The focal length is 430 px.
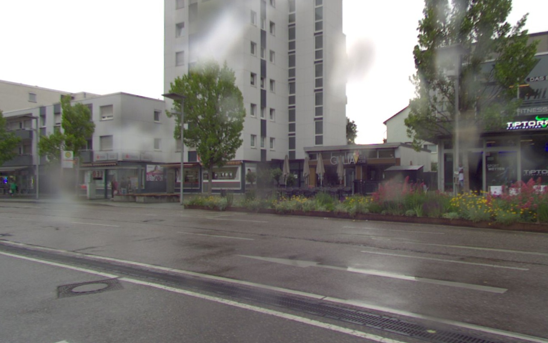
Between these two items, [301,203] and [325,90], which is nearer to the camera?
[301,203]

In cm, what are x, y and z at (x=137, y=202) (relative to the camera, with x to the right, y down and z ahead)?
(-862, 192, 2778)

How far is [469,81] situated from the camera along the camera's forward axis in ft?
59.9

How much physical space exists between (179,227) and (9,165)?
45.1 metres

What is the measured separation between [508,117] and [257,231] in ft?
39.5

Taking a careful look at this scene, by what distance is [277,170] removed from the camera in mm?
34064

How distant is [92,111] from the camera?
137 feet

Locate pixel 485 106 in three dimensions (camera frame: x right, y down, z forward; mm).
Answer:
(8723, -2582, 16964)

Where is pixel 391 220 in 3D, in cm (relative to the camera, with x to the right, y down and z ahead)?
(366, 149, 1302)

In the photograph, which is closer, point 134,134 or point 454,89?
point 454,89

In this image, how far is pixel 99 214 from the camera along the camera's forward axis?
62.3 feet

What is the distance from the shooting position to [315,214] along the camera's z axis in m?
15.6

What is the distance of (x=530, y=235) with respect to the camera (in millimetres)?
9303

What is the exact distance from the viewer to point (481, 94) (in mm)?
17870

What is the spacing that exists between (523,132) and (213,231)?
16.4m

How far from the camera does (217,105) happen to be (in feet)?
82.9

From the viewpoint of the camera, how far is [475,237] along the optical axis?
9.16 metres

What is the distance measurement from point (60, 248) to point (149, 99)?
3454 cm

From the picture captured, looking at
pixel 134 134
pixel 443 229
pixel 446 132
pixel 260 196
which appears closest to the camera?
pixel 443 229

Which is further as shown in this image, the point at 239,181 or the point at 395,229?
the point at 239,181

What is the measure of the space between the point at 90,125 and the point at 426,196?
31.0 metres

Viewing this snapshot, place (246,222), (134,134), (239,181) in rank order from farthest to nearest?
1. (134,134)
2. (239,181)
3. (246,222)

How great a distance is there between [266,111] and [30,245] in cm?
3164
